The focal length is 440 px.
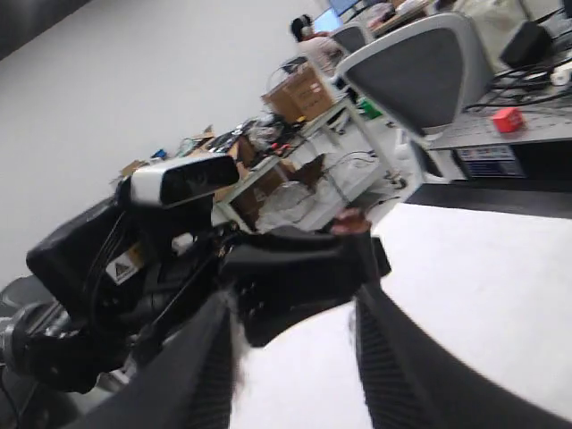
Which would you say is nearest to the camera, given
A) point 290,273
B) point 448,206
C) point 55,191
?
point 290,273

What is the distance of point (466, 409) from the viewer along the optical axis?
0.213 ft

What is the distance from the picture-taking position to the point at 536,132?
685mm

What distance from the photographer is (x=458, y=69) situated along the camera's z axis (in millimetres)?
1177

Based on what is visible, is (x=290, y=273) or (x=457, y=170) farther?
(x=457, y=170)

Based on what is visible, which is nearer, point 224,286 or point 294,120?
point 224,286

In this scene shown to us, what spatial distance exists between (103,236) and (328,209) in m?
2.37

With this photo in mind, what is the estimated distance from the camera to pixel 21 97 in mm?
3445

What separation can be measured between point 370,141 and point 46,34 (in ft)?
8.97

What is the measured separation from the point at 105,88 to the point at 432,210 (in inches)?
136.12

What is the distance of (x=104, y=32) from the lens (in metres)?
3.65

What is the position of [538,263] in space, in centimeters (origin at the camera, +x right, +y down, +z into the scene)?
(30.8, 8.0, 55.0)

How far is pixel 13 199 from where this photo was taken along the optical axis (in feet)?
11.23

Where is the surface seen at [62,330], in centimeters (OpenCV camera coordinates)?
(-14.3, 8.2, 27.8)

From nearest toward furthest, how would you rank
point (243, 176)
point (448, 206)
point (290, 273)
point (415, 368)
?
point (415, 368), point (290, 273), point (448, 206), point (243, 176)

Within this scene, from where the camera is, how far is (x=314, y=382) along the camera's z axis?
639mm

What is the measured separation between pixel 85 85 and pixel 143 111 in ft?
1.57

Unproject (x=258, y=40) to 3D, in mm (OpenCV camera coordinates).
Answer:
(-285, -1460, 4061)

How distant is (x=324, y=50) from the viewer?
3.58 m

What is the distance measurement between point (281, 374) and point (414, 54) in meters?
0.91

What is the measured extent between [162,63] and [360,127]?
6.535 feet

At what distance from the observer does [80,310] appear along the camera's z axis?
0.871 feet

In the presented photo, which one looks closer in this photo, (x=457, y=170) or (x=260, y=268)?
(x=260, y=268)
